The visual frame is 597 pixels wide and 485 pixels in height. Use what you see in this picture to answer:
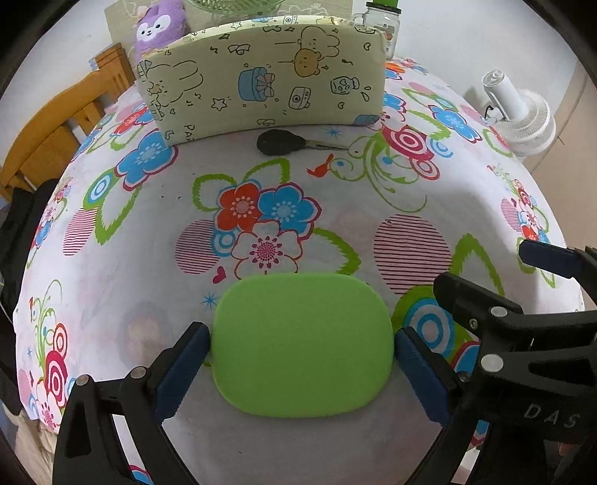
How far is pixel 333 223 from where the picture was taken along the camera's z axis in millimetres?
140

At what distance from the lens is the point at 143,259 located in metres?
0.130

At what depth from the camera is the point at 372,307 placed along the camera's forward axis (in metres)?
0.108

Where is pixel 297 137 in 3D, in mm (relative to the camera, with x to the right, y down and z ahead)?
(-3, -102, 170)

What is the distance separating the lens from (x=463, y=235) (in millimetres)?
138

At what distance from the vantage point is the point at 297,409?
0.293ft

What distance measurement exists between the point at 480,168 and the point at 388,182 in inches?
5.22

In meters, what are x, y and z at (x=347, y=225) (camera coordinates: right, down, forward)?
(0.029, -0.022, 0.139)

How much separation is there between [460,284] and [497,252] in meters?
0.099

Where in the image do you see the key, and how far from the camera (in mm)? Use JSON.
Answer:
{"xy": [280, 143], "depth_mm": 165}

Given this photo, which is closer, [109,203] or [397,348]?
[397,348]

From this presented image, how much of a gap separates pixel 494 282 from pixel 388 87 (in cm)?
28.6

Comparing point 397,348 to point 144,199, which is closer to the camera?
point 397,348

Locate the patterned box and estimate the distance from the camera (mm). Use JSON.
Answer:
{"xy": [261, 86], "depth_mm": 137}

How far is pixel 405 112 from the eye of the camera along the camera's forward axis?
0.206 metres

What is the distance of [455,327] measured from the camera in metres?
0.112

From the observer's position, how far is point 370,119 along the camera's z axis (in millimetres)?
174

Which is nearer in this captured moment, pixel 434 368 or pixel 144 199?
pixel 434 368

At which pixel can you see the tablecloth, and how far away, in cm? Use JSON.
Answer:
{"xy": [149, 238], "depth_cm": 13.6}

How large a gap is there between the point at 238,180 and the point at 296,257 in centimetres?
7.6
